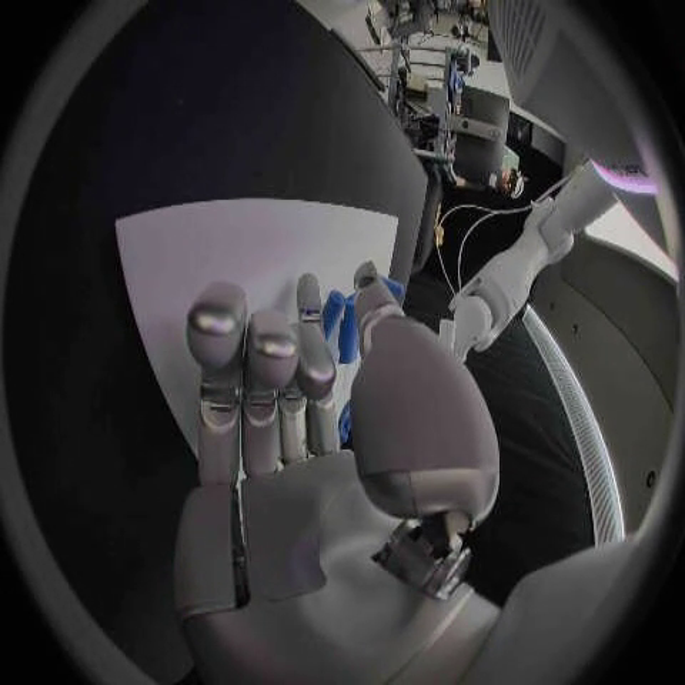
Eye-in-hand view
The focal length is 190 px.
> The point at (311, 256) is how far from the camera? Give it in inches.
5.8 in or so.
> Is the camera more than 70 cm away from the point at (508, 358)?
Yes
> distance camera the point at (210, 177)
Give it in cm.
The camera is 6.6 cm from the point at (210, 177).
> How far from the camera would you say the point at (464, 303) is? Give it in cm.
35.5 cm or so.
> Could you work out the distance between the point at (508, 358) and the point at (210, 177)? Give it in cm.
It comes to 228.2 cm.
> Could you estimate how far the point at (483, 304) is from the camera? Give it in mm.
About 327 mm.
